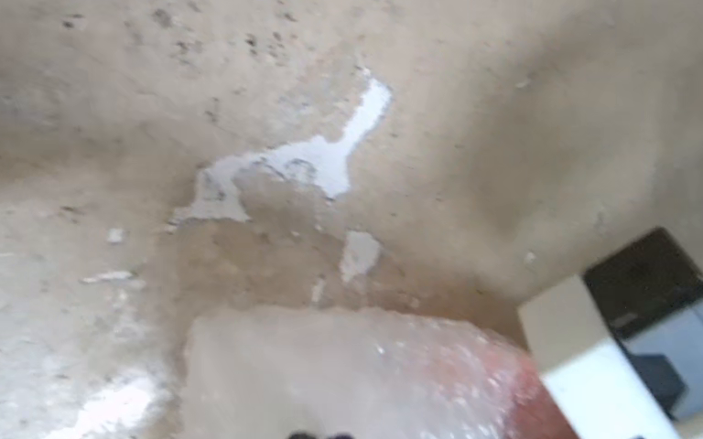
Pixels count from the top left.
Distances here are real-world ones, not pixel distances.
Straight-line distance, point x=292, y=281 to point x=382, y=57: 6cm.
Point x=148, y=190 lies at roughly 14cm from the camera.
The photo places point x=292, y=281 at a depth of 17cm.
Point x=31, y=62 sits 12cm from the camera.
